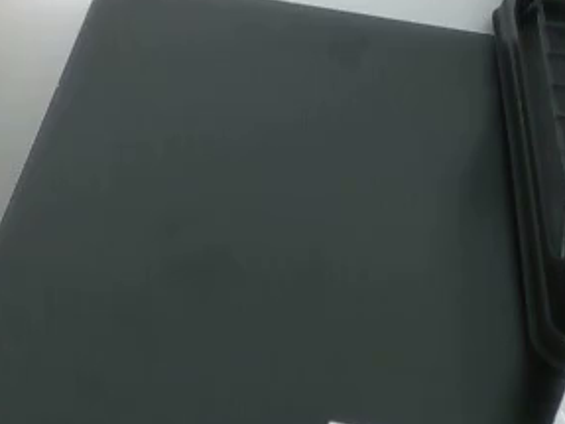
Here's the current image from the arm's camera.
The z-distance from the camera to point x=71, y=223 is 50.3 cm.
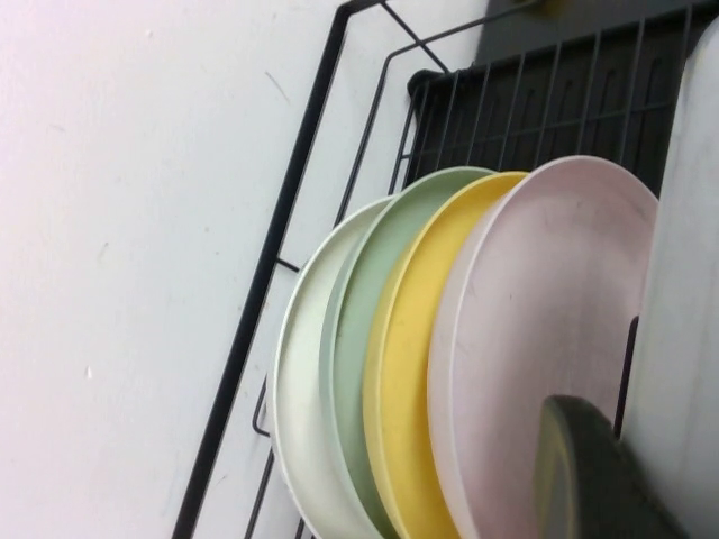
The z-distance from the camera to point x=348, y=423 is 28.8 cm.
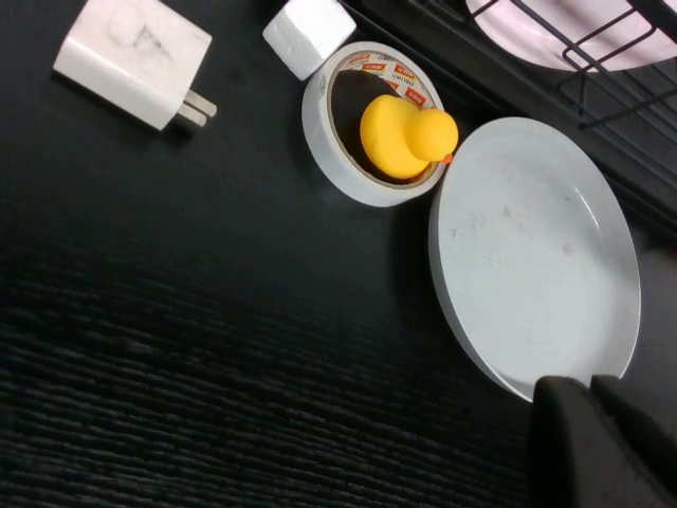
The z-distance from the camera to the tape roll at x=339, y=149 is 34.3 cm.
